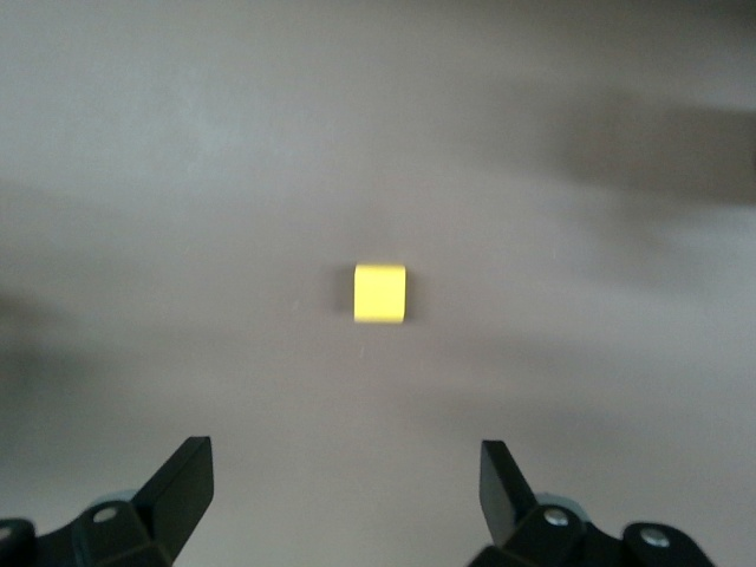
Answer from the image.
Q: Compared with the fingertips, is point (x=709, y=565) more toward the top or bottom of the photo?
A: Bottom.
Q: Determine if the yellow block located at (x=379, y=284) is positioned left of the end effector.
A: No.
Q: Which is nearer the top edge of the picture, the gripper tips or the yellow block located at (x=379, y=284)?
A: The yellow block located at (x=379, y=284).
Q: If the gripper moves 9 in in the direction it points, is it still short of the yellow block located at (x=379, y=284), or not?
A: Yes.
